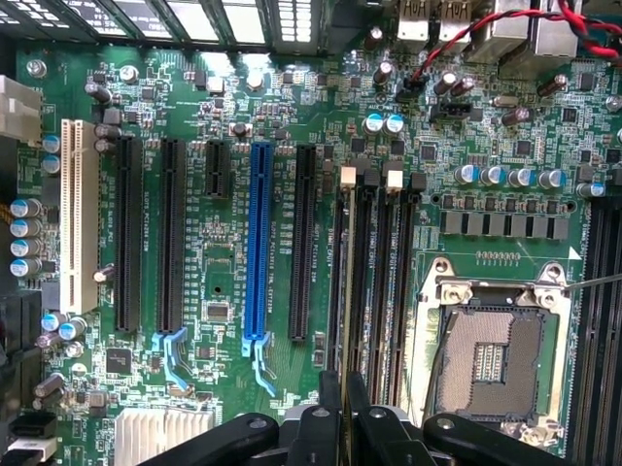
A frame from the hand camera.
The camera sees pixel column 138, row 232 at a depth of 18 centimetres.
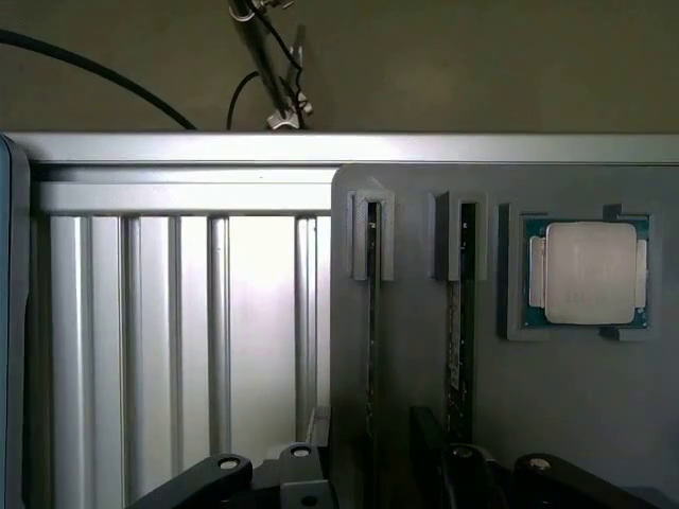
The camera sees pixel column 168, row 439 at a depth of 19 centimetres.
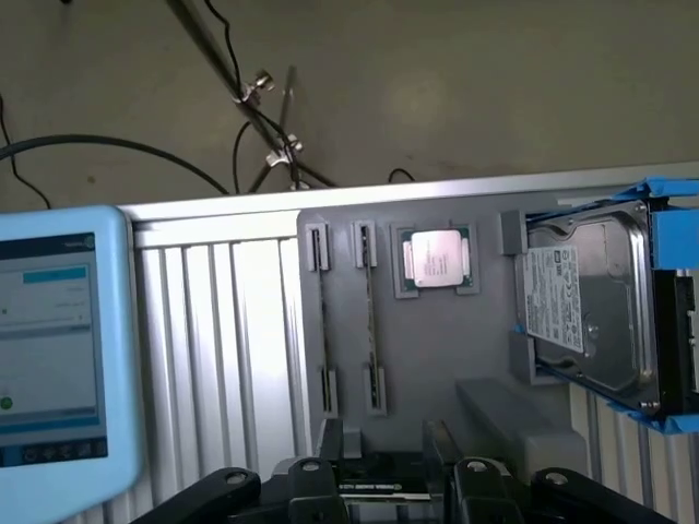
The camera sees the ram seen at column 371, row 322 at a depth of 33 centimetres.
